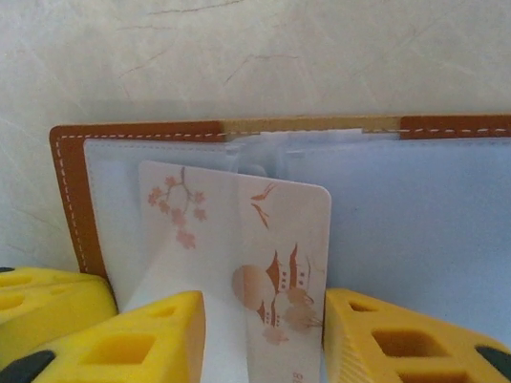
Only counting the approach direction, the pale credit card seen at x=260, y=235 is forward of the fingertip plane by 11mm.
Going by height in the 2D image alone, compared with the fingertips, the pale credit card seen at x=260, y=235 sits higher.
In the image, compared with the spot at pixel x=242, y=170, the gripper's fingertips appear lower.
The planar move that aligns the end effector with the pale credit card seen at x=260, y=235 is 0mm to the left and 15mm up.
